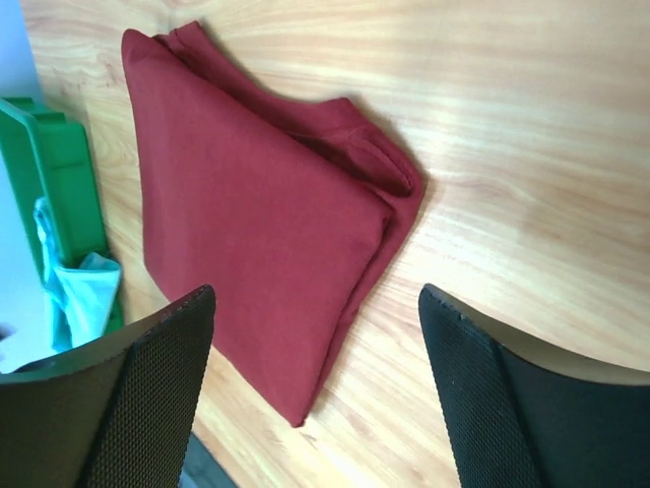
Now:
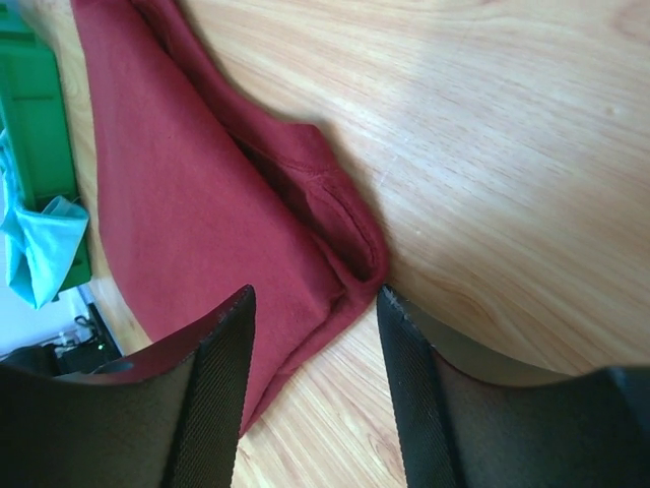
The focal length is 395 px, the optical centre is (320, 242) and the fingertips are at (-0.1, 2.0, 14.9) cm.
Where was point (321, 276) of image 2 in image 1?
[370, 207]
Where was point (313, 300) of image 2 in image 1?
[366, 233]
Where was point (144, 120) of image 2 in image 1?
[199, 135]
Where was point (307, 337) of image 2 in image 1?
[364, 269]
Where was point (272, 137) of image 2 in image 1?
[312, 118]
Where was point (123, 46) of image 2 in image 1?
[176, 82]
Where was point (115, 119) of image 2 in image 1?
[165, 145]
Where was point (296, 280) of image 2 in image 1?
[348, 222]
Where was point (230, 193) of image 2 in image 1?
[282, 168]
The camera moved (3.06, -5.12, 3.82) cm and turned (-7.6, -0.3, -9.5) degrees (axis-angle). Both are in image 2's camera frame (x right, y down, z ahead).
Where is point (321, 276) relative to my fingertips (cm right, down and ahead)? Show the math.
Same point in image 1: (370, 207)
Lens distortion: small
Without the rotation = (370, 207) rotated by (7.6, 0.3, 9.5) degrees = (383, 163)
Disparity in y = 163 − 276 = -113 px
Pixels from centre = 163 − 242 = -79 px
Depth = (focal length × move down − pixels from centre × move ahead) / disparity = (395 × (-5.12) − (-79) × 3.82) / (-113) = (-2022.4 − (-301.78)) / (-113) = -1720.62 / (-113) = 15.2 cm
Right of the camera = (x − centre x) × depth / focal length = (321 − 320) × 15.2 / 395 = 0.0 cm
Down from the camera = (y − centre y) × depth / focal length = (276 − 242) × 15.2 / 395 = 1.3 cm
From the fingertips = (right, down, depth) − fingertips = (0.0, 1.3, 15.2) − (-0.1, 2.0, 14.9) = (0.1, -0.7, 0.3) cm
If I closed now, would that point be between the fingertips? maybe
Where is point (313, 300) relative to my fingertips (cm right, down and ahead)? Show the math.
Same point in image 1: (366, 233)
Lens distortion: small
Without the rotation = (366, 233) rotated by (7.6, 0.3, 9.5) degrees = (374, 188)
Disparity in y = 188 − 300 = -112 px
Pixels from centre = 188 − 242 = -54 px
Depth = (focal length × move down − pixels from centre × move ahead) / disparity = (395 × (-5.12) − (-54) × 3.82) / (-112) = (-2022.4 − (-206.28)) / (-112) = -1816.12 / (-112) = 16.2 cm
Right of the camera = (x − centre x) × depth / focal length = (313 − 320) × 16.2 / 395 = -0.3 cm
Down from the camera = (y − centre y) × depth / focal length = (300 − 242) × 16.2 / 395 = 2.4 cm
From the fingertips = (right, down, depth) − fingertips = (-0.3, 2.4, 16.2) − (-0.1, 2.0, 14.9) = (-0.2, 0.4, 1.3) cm
If I closed now, would that point be between the fingertips? maybe
